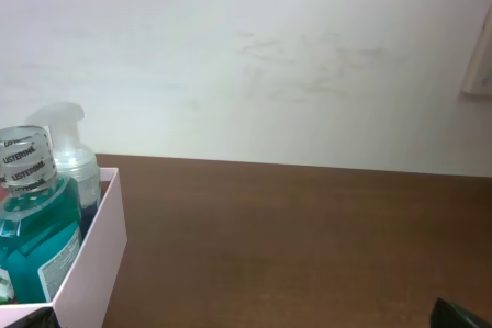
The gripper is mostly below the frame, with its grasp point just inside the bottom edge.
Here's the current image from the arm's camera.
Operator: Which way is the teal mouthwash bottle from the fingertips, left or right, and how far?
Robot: 12.3 centimetres to the left.
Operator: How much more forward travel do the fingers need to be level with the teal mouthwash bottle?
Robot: I'd say 11.6 centimetres.
